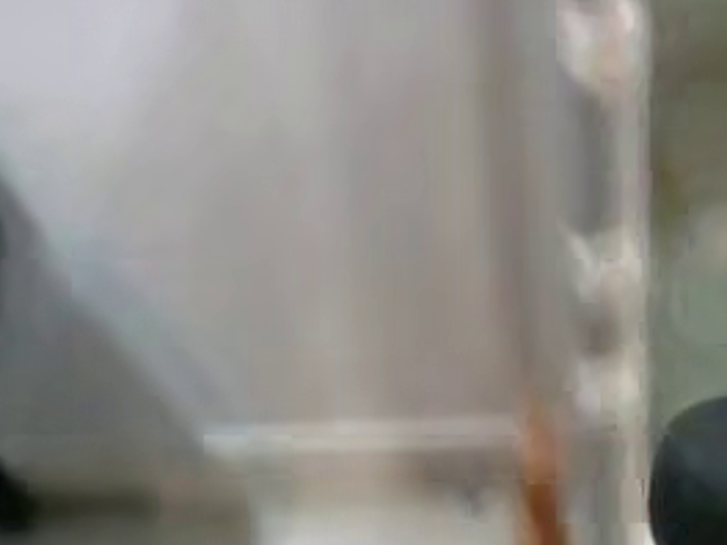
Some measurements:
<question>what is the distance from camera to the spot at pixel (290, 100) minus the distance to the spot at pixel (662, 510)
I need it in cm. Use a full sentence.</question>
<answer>How much farther the spot at pixel (290, 100) is than the spot at pixel (662, 510) from the camera: 89.8 centimetres.</answer>
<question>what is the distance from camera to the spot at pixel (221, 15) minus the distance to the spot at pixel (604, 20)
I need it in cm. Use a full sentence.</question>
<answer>How much farther the spot at pixel (221, 15) is than the spot at pixel (604, 20) from the camera: 44.0 centimetres.</answer>
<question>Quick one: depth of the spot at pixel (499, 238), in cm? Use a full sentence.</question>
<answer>The range from the camera to the spot at pixel (499, 238) is 103.5 centimetres.</answer>
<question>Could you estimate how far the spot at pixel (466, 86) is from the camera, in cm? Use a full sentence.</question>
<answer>The camera's distance to the spot at pixel (466, 86) comes out to 97.6 centimetres.</answer>
